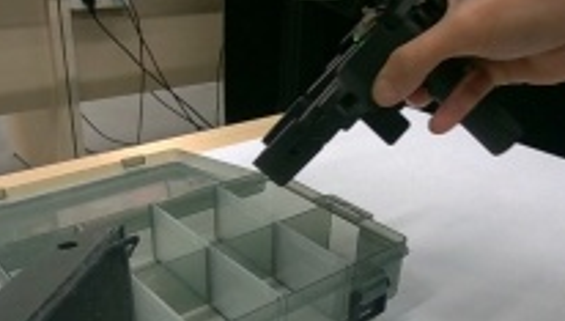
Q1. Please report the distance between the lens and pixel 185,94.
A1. 131.9 cm

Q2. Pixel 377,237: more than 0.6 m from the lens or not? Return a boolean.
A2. false

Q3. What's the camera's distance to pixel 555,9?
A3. 26.7 cm

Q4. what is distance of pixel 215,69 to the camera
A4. 133.9 cm

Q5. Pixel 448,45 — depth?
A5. 28.7 cm

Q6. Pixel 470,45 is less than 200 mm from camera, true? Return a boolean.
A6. false

